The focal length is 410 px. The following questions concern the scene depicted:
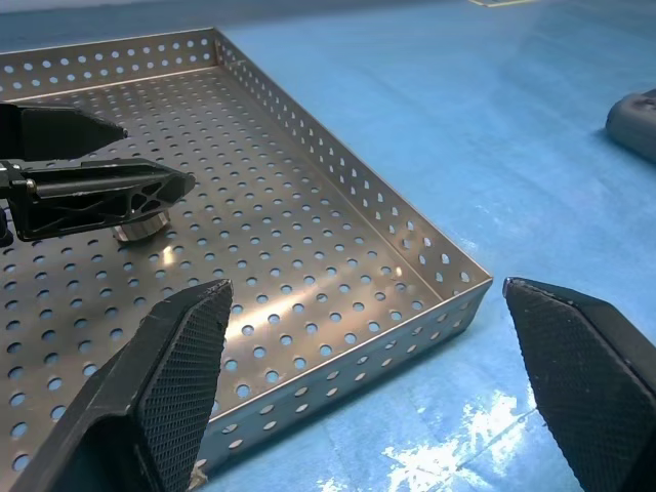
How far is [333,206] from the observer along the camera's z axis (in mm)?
267

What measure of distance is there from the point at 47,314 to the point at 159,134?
0.17 m

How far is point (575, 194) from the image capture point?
0.29 meters

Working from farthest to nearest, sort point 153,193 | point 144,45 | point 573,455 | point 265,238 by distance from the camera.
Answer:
point 144,45 → point 265,238 → point 153,193 → point 573,455

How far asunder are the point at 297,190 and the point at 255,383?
0.14 meters

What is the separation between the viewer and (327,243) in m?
0.24

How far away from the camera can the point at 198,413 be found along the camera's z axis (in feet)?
0.26

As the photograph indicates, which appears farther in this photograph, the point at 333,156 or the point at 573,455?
the point at 333,156

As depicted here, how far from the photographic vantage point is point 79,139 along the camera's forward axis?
214mm

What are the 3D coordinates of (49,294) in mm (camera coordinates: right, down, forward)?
(-140, 26, 209)

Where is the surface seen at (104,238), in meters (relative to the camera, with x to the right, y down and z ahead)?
(-0.127, -0.004, 0.237)

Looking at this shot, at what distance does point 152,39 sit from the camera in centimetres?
35.8

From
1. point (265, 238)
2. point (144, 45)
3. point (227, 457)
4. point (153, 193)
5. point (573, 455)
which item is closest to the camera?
point (573, 455)

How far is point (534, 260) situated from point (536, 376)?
17.4 cm

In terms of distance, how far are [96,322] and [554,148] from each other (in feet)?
1.15

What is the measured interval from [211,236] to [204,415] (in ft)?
0.57

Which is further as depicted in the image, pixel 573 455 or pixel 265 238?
pixel 265 238

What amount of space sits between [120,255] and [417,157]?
22.0 cm

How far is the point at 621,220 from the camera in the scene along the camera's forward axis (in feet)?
0.89

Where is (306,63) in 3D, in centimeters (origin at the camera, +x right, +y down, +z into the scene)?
(-1.5, -19.4, 43.4)

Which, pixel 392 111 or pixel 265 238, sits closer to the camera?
pixel 265 238

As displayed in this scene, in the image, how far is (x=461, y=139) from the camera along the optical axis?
337mm

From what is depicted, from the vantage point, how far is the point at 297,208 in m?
0.27
